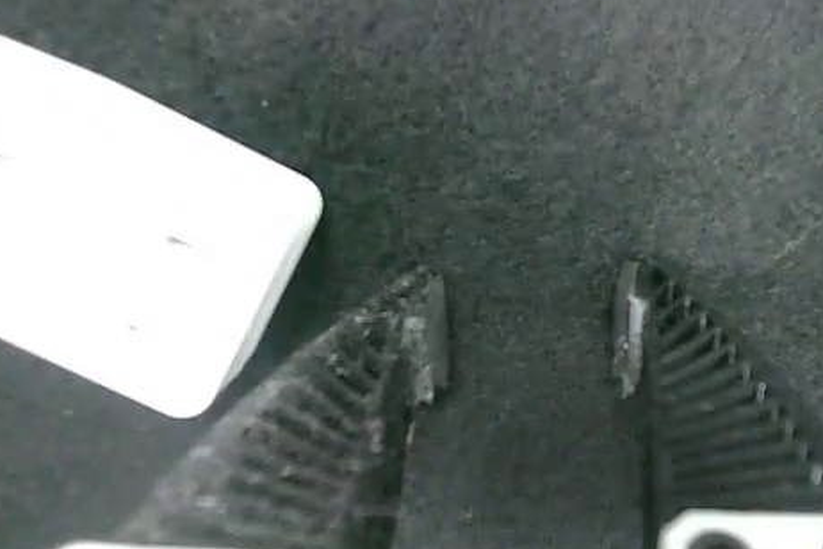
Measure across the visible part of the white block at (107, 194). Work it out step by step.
Physical size ≈ 3.3 cm
Opposite edges: (35, 353), (151, 100)
Size in pixels = √((151 - 35)² + (353 - 100)²) = 278 px
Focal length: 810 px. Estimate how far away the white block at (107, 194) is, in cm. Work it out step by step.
Depth = focal length · physical size / size in pixels = 810 · 3.3 / 278 = 9.6 cm
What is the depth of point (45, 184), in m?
0.093
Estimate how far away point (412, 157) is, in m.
0.114
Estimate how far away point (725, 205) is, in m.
0.119
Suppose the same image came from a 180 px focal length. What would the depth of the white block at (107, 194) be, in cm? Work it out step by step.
Depth = focal length · physical size / size in pixels = 180 · 3.3 / 278 = 2.1 cm
